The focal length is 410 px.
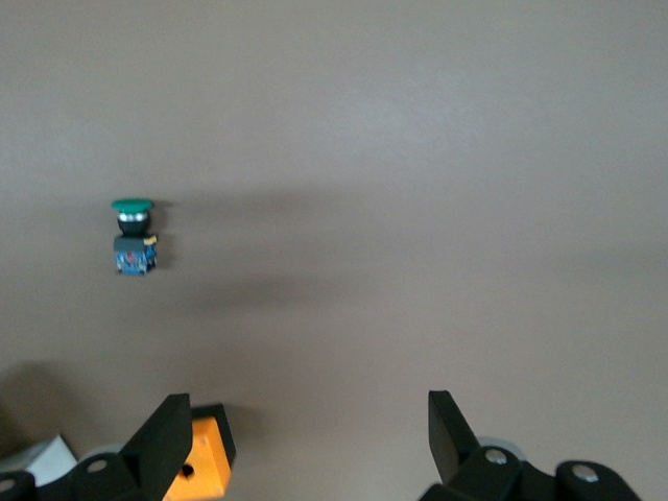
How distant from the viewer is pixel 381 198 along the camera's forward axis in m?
0.438

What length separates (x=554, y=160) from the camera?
0.427 m

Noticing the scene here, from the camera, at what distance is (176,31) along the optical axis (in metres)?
0.400

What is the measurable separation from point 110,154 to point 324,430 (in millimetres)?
404

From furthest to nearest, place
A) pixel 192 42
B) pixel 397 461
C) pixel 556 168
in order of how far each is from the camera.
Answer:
pixel 397 461 → pixel 556 168 → pixel 192 42

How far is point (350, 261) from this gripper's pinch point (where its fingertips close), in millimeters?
295

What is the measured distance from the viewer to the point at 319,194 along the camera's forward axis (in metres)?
0.437

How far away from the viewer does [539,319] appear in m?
0.468

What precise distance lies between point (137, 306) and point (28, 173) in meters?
0.183

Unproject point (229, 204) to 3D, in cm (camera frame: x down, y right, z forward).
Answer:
(-5.2, -11.7, 44.0)

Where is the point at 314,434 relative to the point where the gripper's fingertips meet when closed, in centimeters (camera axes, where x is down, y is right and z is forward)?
(16.9, -1.6, 34.0)

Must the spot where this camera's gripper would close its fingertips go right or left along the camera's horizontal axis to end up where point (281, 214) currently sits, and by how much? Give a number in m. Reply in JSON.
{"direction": "left", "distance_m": 0.049}

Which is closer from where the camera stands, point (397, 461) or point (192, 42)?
point (192, 42)

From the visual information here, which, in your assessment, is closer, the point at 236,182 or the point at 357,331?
the point at 236,182

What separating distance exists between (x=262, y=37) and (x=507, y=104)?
0.259 meters

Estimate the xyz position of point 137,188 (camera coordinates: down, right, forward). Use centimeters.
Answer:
(-6.9, -21.6, 43.7)

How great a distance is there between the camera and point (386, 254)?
1.481 ft

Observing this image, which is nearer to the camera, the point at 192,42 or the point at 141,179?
the point at 192,42

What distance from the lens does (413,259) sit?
1.484 feet

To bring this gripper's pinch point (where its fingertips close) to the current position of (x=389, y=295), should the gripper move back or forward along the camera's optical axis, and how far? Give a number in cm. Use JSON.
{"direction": "forward", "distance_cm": 29.8}

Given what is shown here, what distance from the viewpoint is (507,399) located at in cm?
49.2

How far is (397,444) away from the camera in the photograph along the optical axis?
0.507 meters

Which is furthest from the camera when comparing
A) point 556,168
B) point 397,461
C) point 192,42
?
point 397,461

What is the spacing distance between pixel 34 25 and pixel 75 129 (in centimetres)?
10.2

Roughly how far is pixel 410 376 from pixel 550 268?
203mm

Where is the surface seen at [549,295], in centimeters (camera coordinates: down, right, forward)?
(5.0, 24.5, 46.1)

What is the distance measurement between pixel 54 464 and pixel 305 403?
1.003 ft
